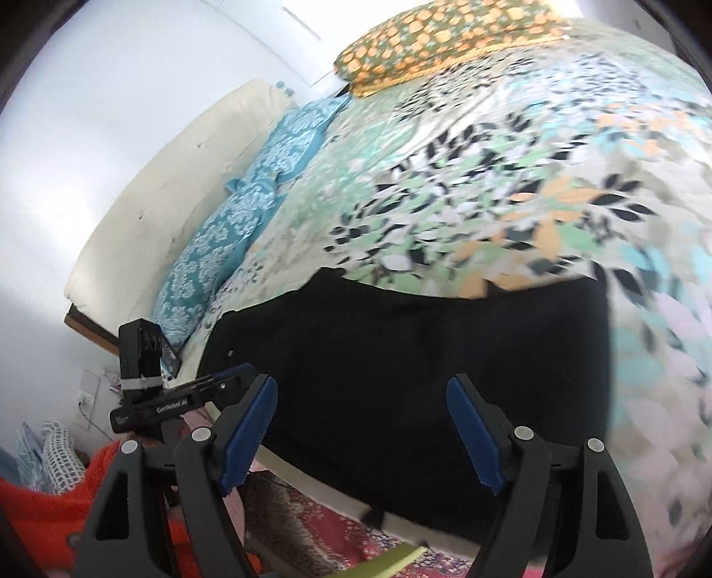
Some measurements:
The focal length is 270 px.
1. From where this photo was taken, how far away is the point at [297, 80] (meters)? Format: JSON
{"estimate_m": 1.716}
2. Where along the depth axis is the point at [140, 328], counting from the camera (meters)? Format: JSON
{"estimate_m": 0.208}
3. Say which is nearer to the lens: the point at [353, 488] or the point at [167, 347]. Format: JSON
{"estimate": "point at [353, 488]"}
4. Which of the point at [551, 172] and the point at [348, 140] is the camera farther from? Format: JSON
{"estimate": "point at [348, 140]"}
